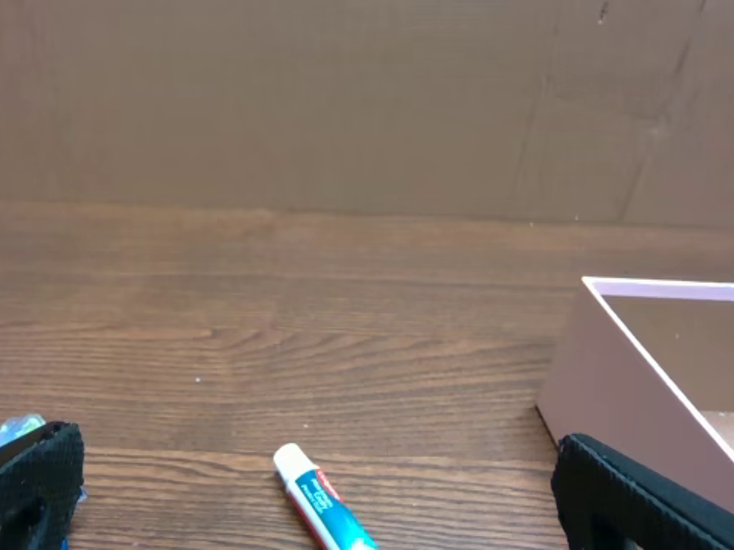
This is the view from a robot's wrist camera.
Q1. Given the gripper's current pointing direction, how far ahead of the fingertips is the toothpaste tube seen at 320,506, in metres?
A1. 0.098 m from the fingertips.

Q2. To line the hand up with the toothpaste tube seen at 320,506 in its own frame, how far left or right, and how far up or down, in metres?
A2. Go 0.002 m to the right and 0.137 m down.

